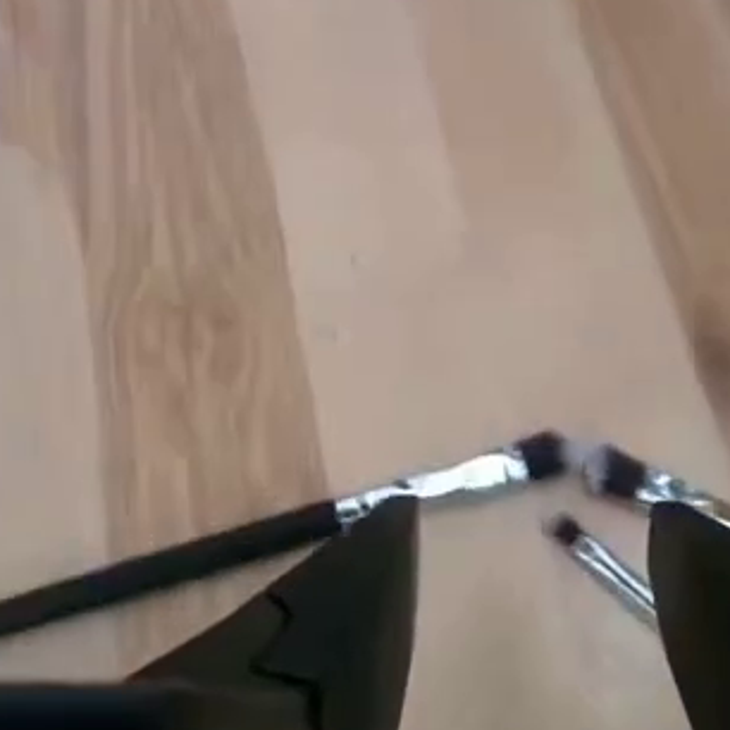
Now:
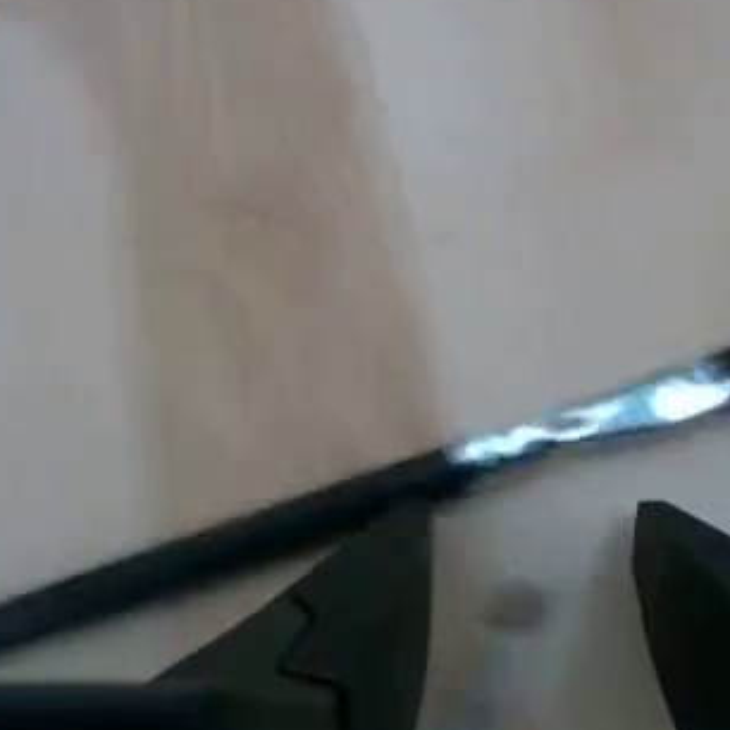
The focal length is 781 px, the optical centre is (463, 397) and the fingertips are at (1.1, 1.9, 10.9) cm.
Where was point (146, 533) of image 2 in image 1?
[106, 554]
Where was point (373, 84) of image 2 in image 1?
[278, 218]
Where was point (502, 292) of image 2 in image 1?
[376, 385]
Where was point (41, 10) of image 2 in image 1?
[33, 147]
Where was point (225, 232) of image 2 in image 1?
[168, 327]
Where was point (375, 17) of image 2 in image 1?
[289, 167]
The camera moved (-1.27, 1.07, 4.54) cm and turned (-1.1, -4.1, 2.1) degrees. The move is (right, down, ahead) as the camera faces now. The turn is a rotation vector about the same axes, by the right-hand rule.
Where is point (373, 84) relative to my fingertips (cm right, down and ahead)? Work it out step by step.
In image 1: (278, 218)
Lens distortion: small
Corrected for the turn = (278, 218) rotated by (1.1, 4.1, -2.1) degrees = (329, 211)
Disparity in y = 211 − 84 = 127 px
Pixels from centre = 211 − 397 = -186 px
Depth = (focal length × move down − pixels from centre × move ahead) / disparity = (781 × 1.07 − (-186) × 4.54) / 127 = (835.67 − (-844.44)) / 127 = 1680.11 / 127 = 13.2 cm
Right of the camera = (x − centre x) × depth / focal length = (373 − 463) × 13.2 / 781 = -1.5 cm
Down from the camera = (y − centre y) × depth / focal length = (84 − 397) × 13.2 / 781 = -5.3 cm
Offset = (right, down, depth) − fingertips = (-1.5, -5.3, 13.2) − (1.1, 1.9, 10.9) = (-2.6, -7.2, 2.3) cm
Between the fingers? no
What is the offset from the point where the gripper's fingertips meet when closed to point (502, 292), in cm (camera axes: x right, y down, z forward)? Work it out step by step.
In image 1: (376, 385)
Lens distortion: small
Corrected for the turn = (376, 385) rotated by (1.1, 4.1, -2.1) degrees = (432, 372)
Disparity in y = 372 − 292 = 80 px
Pixels from centre = 372 − 397 = -25 px
Depth = (focal length × move down − pixels from centre × move ahead) / disparity = (781 × 1.07 − (-25) × 4.54) / 80 = (835.67 − (-113.5)) / 80 = 949.17 / 80 = 11.9 cm
Right of the camera = (x − centre x) × depth / focal length = (502 − 463) × 11.9 / 781 = 0.6 cm
Down from the camera = (y − centre y) × depth / focal length = (292 − 397) × 11.9 / 781 = -1.6 cm
Offset = (right, down, depth) − fingertips = (0.6, -1.6, 11.9) − (1.1, 1.9, 10.9) = (-0.5, -3.5, 1.0) cm
Between the fingers? no
